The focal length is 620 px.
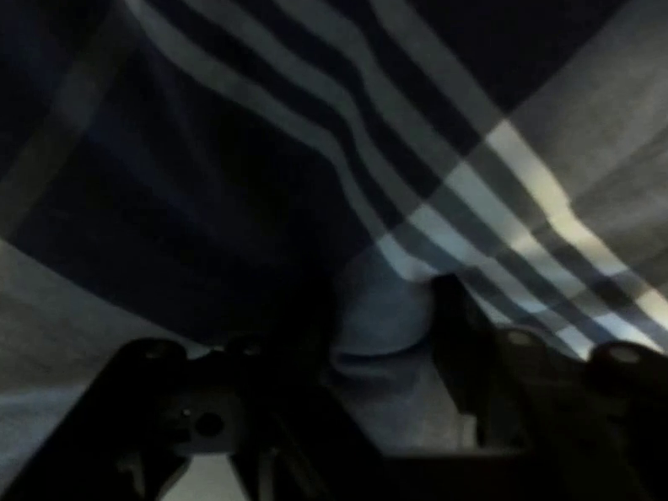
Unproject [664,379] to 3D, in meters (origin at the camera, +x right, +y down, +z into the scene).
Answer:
(0.058, 0.023, 0.118)

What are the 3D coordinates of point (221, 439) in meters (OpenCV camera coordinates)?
(-0.019, 0.032, 0.104)

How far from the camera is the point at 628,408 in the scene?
0.114 m

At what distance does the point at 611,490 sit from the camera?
0.081 meters

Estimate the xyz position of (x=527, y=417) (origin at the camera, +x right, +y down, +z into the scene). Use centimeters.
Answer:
(2.9, 2.5, 9.8)

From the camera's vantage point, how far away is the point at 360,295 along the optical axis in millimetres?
131

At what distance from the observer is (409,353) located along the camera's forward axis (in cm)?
13.7

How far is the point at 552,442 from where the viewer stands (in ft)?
0.304

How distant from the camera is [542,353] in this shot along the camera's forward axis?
0.119 metres

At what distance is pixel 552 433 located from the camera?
3.76 inches

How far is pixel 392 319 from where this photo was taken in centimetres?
13.1

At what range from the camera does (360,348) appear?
0.133 meters
